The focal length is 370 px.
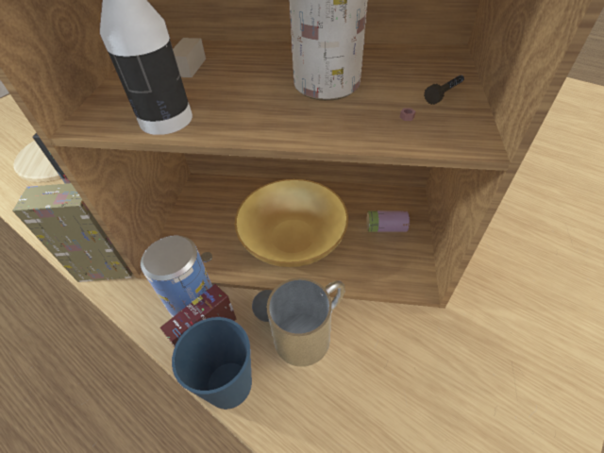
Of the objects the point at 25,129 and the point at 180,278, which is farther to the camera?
the point at 25,129

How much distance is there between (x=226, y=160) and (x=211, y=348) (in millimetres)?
356

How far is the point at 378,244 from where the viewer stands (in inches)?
22.71

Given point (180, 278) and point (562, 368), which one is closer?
point (180, 278)

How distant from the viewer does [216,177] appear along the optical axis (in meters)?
0.69

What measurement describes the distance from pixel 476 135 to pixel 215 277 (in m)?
0.39

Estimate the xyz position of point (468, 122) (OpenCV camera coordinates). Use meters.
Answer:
(0.163, -0.102, 0.361)

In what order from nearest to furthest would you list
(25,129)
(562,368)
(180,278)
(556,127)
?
(180,278), (562,368), (556,127), (25,129)

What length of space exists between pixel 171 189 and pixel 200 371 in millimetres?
326

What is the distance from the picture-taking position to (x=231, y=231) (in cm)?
60.6

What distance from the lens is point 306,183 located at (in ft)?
2.00

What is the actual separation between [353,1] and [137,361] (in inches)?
47.54

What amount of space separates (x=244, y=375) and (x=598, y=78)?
9.185ft

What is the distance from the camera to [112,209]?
0.48m

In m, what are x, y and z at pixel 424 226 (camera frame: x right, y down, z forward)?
(0.199, -0.001, 0.599)

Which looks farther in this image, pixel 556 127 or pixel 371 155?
pixel 556 127

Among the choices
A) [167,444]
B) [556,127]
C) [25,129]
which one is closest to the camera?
[556,127]

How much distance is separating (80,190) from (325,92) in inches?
11.68

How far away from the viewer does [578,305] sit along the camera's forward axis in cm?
50.7

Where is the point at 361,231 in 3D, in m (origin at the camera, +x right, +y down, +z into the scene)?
(0.097, 0.008, 0.596)

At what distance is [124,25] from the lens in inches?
11.58

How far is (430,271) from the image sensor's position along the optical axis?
1.776 feet

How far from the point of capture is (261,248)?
56.7 cm
